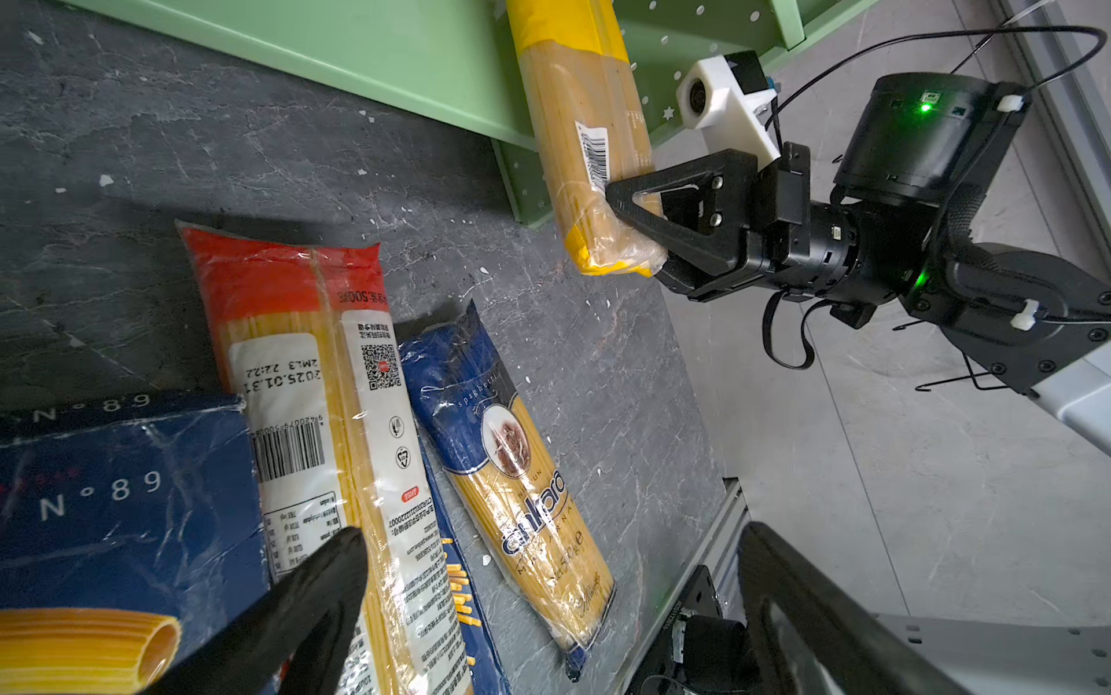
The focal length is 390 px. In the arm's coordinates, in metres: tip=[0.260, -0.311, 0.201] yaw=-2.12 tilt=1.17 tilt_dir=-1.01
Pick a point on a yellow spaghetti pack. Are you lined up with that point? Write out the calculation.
Yellow spaghetti pack: pixel (468, 406)
Spot straight below the gripper: (298, 561)
Error right in the image ≈ 0.077 m
Error up in the image ≈ 0.091 m
Image right, in the arm's axes = (cos(yaw), sin(yaw)) = (cos(-2.12), sin(-2.12)) = (-0.522, -0.853)
Image up, in the arm's axes = (-sin(yaw), cos(yaw)) = (0.853, -0.522)
Move = error right × image right + error up × image up = 0.077 × (-0.522, -0.853) + 0.091 × (0.853, -0.522) = (0.037, -0.113) m
Target = tip + move = (0.260, -0.311) + (0.037, -0.113) = (0.297, -0.424) m
Length of the move = √(0.037² + (-0.113)²) = 0.119 m
Lined up (within 0.02 m)? 0.119 ≥ 0.02, so no
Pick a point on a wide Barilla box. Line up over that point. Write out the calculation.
Wide Barilla box: pixel (133, 556)
Spot straight below the gripper: (298, 561)
Error right in the image ≈ -0.067 m
Error up in the image ≈ 0.001 m
Image right, in the arm's axes = (cos(yaw), sin(yaw)) = (cos(-2.12), sin(-2.12)) = (-0.522, -0.853)
Image up, in the arm's axes = (-sin(yaw), cos(yaw)) = (0.853, -0.522)
Move = error right × image right + error up × image up = -0.067 × (-0.522, -0.853) + 0.001 × (0.853, -0.522) = (0.036, 0.057) m
Target = tip + move = (0.260, -0.311) + (0.036, 0.057) = (0.296, -0.254) m
Length of the move = √(0.036² + 0.057²) = 0.067 m
Lined up already (within 0.02 m)? 0.067 ≥ 0.02, so no
